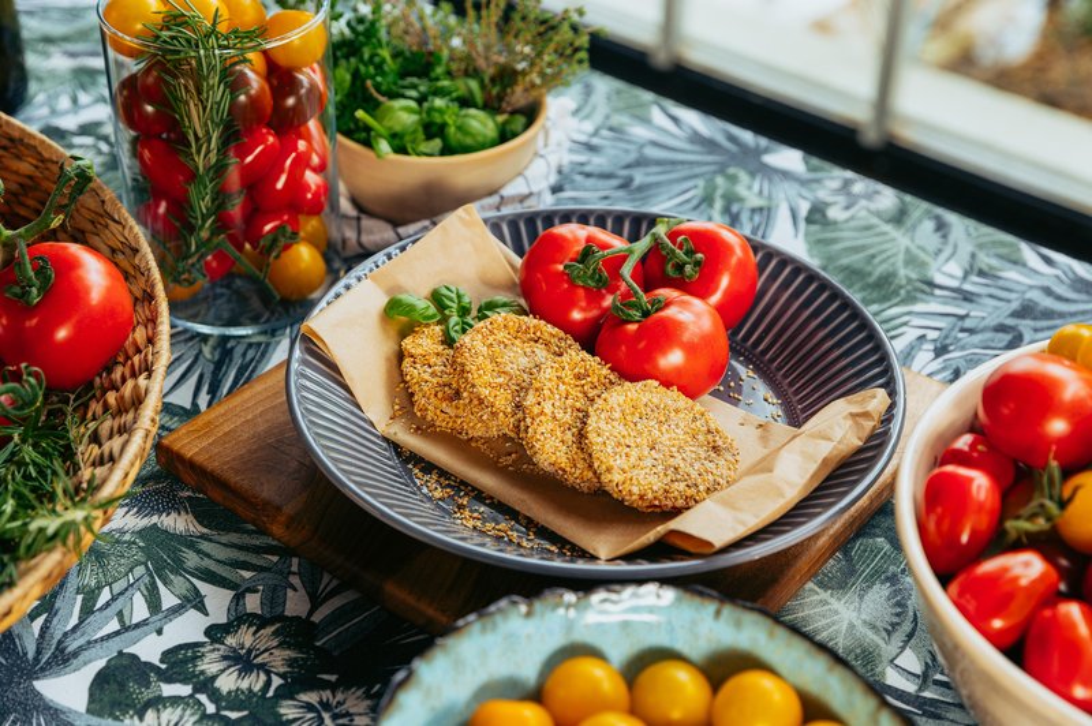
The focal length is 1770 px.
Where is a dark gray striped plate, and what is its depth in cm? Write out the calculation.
Pixel: (762, 377)
Opposite edges: (320, 464), (898, 371)
Apparent size = √((898 - 320)² + (464 - 371)²) = 585 px
Actual size ≈ 28.5 cm
Depth = focal length · actual size / apparent size = 1770 · 28.5 / 585 = 86.2 cm
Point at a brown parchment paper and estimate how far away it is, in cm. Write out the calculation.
Pixel: (533, 489)
Opposite edges: (315, 317), (795, 501)
Apparent size = √((795 - 315)² + (501 - 317)²) = 514 px
Actual size ≈ 24.6 cm
Depth = focal length · actual size / apparent size = 1770 · 24.6 / 514 = 84.7 cm
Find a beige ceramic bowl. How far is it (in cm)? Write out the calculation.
Pixel: (430, 175)
Opposite edges: (348, 189), (531, 158)
Apparent size = √((531 - 348)² + (189 - 158)²) = 186 px
Actual size ≈ 10.8 cm
Depth = focal length · actual size / apparent size = 1770 · 10.8 / 186 = 102.8 cm
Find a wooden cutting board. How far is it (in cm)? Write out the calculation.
Pixel: (407, 567)
Opposite edges: (161, 463), (827, 556)
Apparent size = √((827 - 161)² + (556 - 463)²) = 672 px
Actual size ≈ 31.9 cm
Depth = focal length · actual size / apparent size = 1770 · 31.9 / 672 = 84.0 cm
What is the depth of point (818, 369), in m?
0.908
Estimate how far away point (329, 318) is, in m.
0.888
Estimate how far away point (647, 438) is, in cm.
82.3
